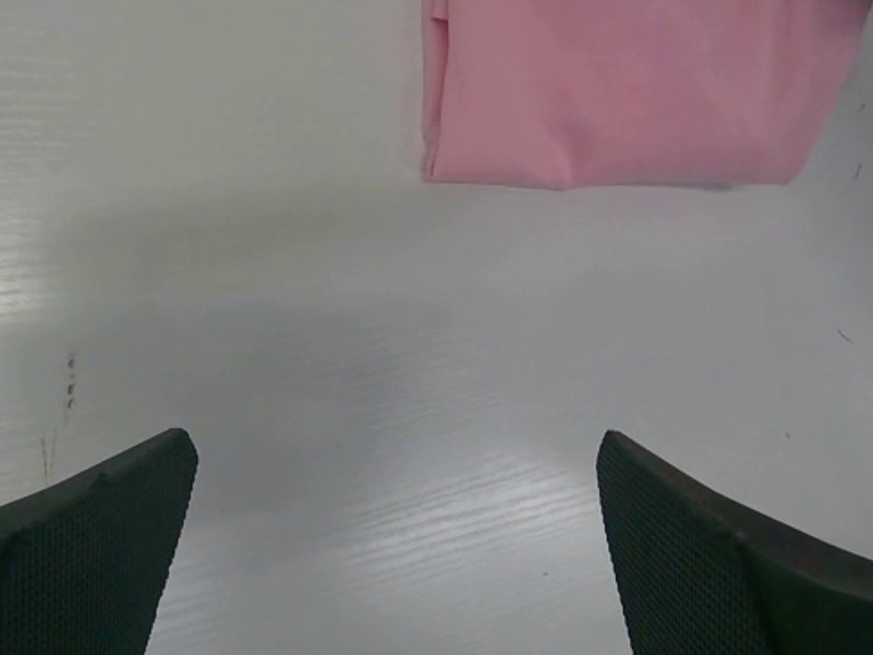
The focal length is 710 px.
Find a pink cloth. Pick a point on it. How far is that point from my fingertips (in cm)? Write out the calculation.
Where the fingertips would meet: at (390, 442), depth ~ 14.9 cm
Pink cloth: at (602, 54), depth ~ 28.9 cm
Ahead = object depth - fingertip depth = 28.9 - 14.9 = 14.0 cm
Right of the fingertips ~ 8.1 cm
Down from the fingertips ~ -14.3 cm
Distance = sqrt(ahead**2 + right**2 + down**2) = sqrt(14.0**2 + 8.1**2 + (-14.3)**2) = 21.6 cm
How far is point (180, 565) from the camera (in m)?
0.265
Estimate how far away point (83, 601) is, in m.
0.101
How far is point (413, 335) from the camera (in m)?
0.296
